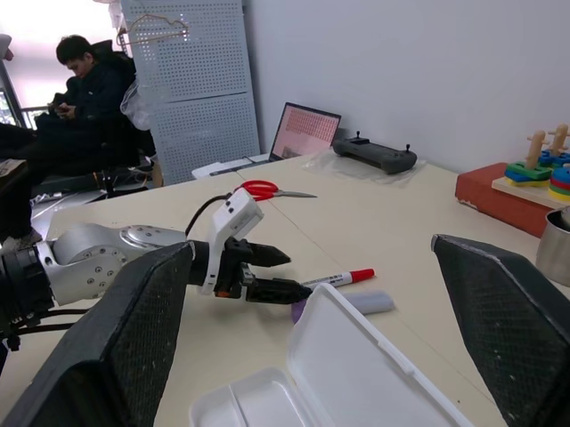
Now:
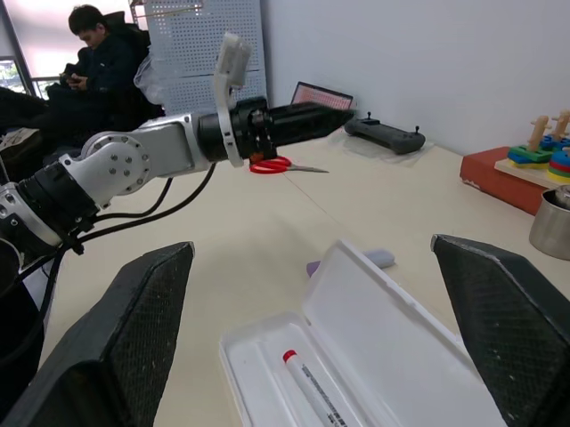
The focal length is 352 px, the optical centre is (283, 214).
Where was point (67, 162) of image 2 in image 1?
moved
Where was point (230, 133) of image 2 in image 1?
moved
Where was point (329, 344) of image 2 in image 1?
[317, 409]
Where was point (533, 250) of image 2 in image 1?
hidden
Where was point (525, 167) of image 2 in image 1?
[525, 186]
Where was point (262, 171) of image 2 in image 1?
hidden
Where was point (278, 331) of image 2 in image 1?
[259, 392]
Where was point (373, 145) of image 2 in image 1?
[363, 165]
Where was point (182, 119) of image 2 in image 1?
moved
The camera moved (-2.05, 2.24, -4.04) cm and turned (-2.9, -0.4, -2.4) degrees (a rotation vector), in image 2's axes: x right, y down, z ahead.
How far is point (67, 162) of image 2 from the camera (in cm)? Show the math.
Same point in image 1: it moved, so can't triangulate
Depth ≈ 30.3 cm
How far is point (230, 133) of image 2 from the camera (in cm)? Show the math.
Same point in image 1: it moved, so can't triangulate
Depth ≈ 33.1 cm
